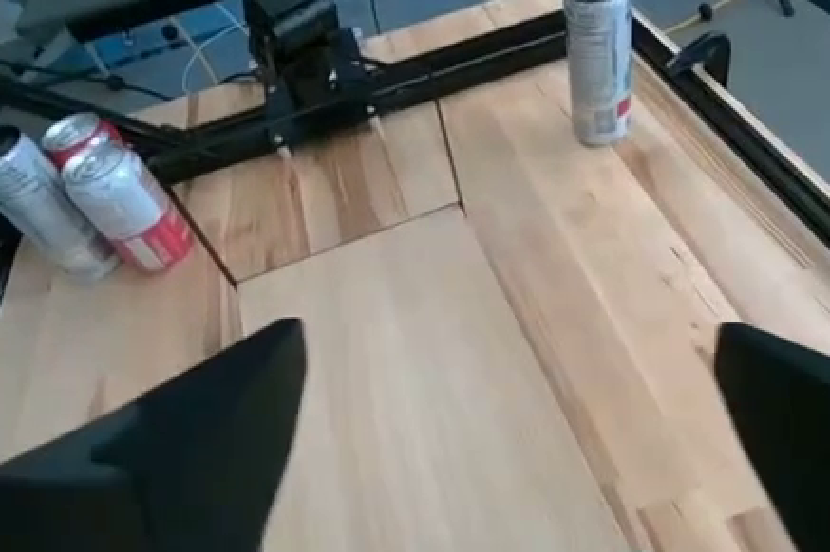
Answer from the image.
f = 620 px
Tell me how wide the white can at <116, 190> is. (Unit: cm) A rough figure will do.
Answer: 7 centimetres
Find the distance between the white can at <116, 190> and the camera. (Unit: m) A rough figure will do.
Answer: 0.53 metres
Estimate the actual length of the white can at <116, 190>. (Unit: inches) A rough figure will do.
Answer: 5 inches
